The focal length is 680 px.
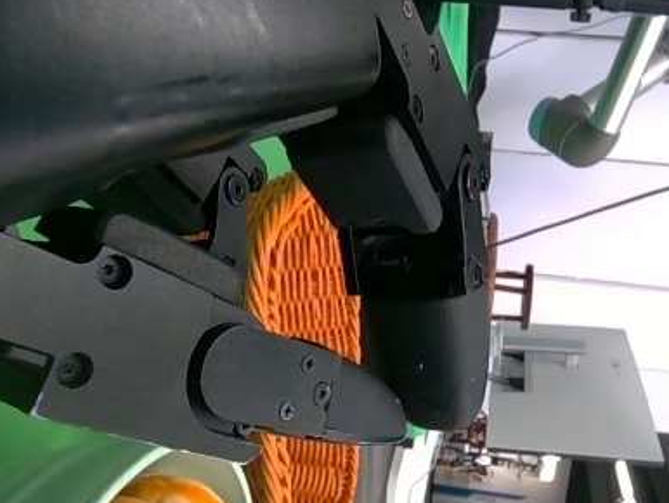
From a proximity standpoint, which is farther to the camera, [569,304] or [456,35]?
[569,304]

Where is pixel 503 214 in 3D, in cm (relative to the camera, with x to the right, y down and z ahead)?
(55.9, -12.3, 220.6)

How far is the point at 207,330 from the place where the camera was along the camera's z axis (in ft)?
0.319

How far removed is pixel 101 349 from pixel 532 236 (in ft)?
7.395

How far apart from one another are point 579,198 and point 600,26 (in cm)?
53.9

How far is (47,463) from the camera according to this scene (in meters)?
0.195

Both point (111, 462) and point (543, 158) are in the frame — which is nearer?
point (111, 462)

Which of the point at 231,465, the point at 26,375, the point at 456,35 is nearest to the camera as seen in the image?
the point at 26,375

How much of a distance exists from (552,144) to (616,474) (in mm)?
5103

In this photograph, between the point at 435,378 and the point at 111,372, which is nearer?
the point at 111,372

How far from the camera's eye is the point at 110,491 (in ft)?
0.575

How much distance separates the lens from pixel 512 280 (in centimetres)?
132.9

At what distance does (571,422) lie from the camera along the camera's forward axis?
140.9 cm

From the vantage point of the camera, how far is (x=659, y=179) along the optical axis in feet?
6.583

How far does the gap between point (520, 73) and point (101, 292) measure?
200.9 centimetres

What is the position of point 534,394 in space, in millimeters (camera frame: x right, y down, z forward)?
(455, 326, 1502)

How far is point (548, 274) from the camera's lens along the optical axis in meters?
2.294

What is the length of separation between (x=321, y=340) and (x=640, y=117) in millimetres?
1733

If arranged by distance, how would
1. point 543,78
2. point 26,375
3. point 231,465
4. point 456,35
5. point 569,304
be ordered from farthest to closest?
point 569,304 > point 543,78 > point 456,35 > point 231,465 > point 26,375

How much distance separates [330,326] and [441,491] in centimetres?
621.0

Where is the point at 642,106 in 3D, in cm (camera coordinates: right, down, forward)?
(89.2, -42.1, 190.0)

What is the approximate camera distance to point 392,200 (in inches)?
4.85

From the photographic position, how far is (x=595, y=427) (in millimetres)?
1392
